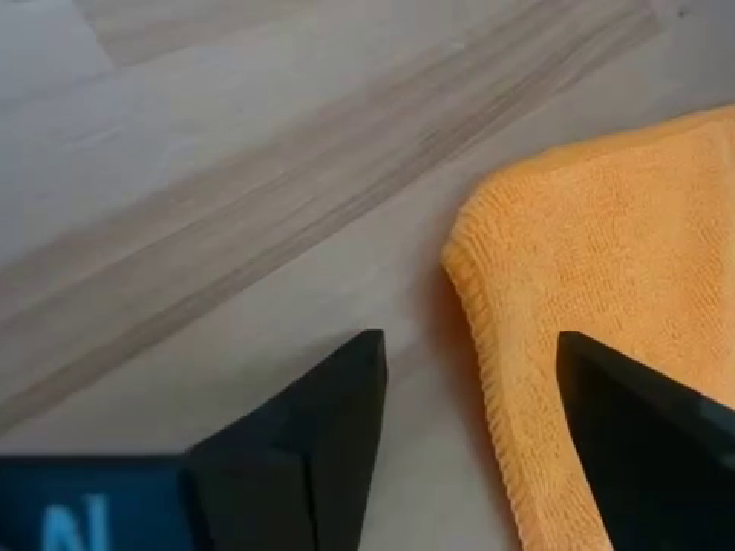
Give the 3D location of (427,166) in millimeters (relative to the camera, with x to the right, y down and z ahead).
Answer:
(15, -27, 123)

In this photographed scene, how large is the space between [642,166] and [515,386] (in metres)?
0.088

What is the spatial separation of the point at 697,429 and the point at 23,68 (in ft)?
0.389

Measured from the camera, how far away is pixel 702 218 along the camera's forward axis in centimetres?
16.6

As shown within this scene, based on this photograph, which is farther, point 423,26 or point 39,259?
point 423,26

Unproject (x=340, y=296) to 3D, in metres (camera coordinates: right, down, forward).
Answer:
(-0.005, 0.004, 0.109)

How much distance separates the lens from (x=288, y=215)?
10.6 cm

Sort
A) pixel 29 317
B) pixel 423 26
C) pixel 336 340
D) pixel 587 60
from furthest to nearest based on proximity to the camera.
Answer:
pixel 587 60, pixel 423 26, pixel 336 340, pixel 29 317

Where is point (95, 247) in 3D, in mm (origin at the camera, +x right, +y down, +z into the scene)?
(-47, -5, 91)

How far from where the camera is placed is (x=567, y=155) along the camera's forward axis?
5.51 inches

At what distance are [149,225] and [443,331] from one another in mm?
67

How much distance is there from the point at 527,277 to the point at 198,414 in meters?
0.084

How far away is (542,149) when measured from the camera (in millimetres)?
140

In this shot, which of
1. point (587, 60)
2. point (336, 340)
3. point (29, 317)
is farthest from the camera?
point (587, 60)

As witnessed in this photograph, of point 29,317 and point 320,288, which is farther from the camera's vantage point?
point 320,288

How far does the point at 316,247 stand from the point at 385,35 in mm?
57

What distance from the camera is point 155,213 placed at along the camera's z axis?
96mm

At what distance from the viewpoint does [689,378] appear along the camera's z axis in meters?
0.156

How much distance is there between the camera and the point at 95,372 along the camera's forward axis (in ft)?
0.291

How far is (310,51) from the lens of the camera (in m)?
0.114

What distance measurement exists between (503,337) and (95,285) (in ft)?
0.287

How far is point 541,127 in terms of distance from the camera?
0.141 meters

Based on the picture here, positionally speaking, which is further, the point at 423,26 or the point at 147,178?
the point at 423,26
